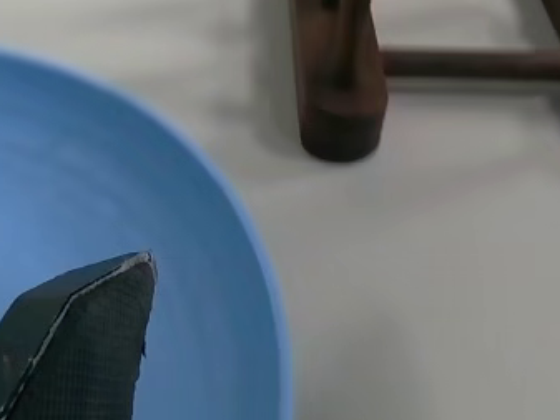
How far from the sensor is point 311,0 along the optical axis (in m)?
0.20

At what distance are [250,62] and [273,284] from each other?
9.6 cm

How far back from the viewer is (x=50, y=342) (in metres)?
0.07

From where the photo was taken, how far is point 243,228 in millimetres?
136

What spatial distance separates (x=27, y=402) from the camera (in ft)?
0.21

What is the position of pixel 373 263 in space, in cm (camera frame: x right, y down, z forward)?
(2.3, 1.3, 15.7)

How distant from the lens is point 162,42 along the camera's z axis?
0.21 metres

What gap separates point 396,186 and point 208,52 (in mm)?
75

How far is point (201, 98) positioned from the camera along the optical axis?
193mm

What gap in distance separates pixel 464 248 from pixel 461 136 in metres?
0.04

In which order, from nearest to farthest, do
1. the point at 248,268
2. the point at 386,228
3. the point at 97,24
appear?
1. the point at 248,268
2. the point at 386,228
3. the point at 97,24

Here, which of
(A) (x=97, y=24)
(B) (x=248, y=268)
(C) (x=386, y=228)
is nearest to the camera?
(B) (x=248, y=268)

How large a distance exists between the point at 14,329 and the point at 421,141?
0.448 feet

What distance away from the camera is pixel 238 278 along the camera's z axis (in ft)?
0.45

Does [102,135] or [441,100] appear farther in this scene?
[441,100]

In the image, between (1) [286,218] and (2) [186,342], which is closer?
(2) [186,342]

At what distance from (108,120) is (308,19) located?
0.224ft

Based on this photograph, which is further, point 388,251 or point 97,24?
point 97,24

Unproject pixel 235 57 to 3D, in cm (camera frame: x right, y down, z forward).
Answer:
(-1.4, -4.7, 20.6)

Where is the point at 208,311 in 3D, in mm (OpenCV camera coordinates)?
(-15, 21, 137)

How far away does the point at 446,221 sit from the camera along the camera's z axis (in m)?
0.17

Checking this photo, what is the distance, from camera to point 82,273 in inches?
3.49

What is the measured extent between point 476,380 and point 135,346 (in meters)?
0.08
